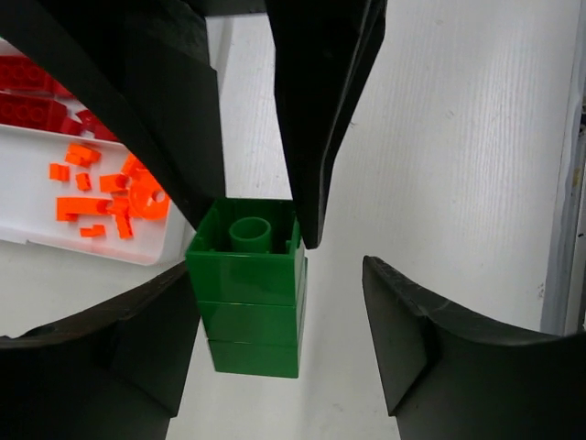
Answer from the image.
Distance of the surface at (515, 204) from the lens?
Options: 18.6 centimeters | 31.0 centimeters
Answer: 31.0 centimeters
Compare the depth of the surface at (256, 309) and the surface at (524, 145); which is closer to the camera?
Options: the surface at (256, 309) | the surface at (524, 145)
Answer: the surface at (256, 309)
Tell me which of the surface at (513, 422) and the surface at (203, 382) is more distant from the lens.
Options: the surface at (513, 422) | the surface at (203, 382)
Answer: the surface at (203, 382)
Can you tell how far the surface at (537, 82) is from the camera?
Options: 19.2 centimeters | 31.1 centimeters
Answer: 31.1 centimeters
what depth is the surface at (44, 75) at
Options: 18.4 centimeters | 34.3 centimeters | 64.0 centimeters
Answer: 34.3 centimeters
